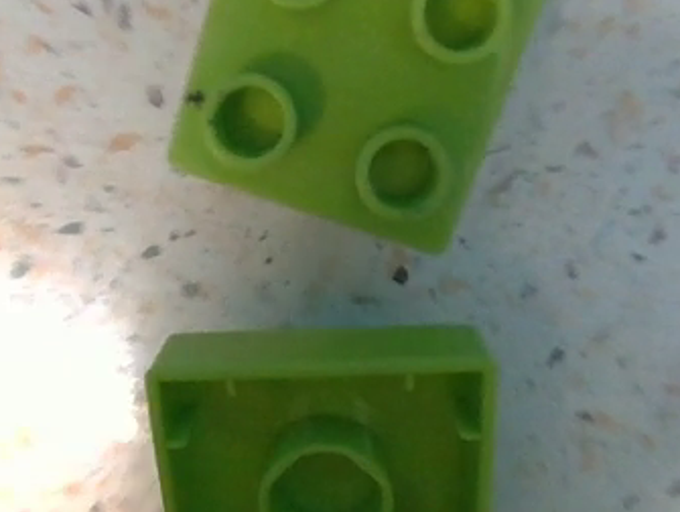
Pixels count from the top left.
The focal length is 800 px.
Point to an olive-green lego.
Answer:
column 323, row 423
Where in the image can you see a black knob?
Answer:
This photo doesn't show any black knob.
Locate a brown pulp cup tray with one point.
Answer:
I can't tell, because I don't see any brown pulp cup tray.
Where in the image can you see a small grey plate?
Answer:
I'd need a view that shows the small grey plate, and this one doesn't.
